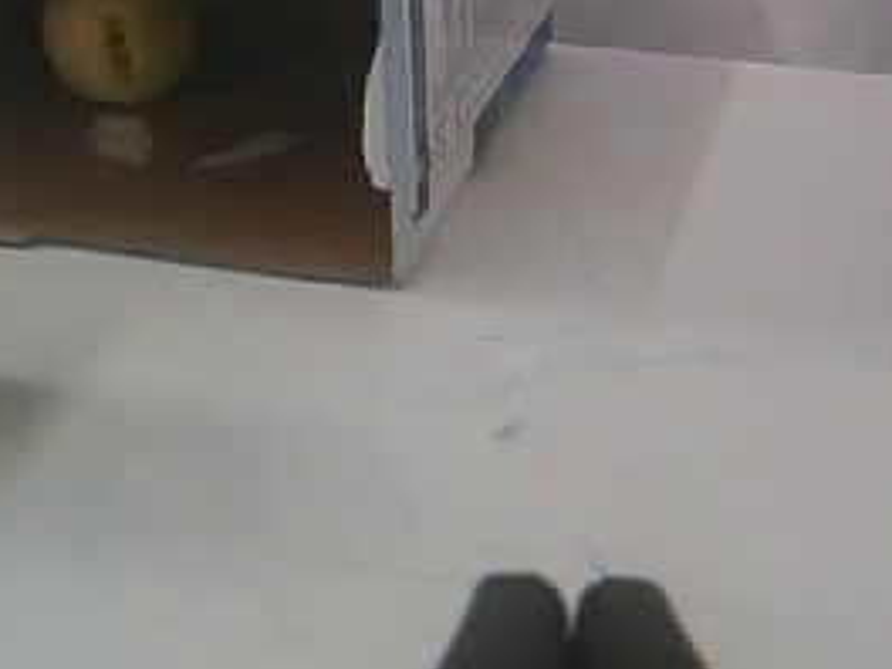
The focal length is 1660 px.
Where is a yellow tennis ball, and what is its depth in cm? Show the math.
Position in the image: (109, 21)
Opposite edges: (42, 32), (190, 32)
Apparent span = 190 - 42 = 148 px
Physical span ~ 5.8 cm
Depth = focal length * physical span / apparent span = 1660 * 5.8 / 148 = 65.1 cm
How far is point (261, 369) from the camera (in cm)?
51.8
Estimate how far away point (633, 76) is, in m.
0.743
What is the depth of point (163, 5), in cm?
66.5
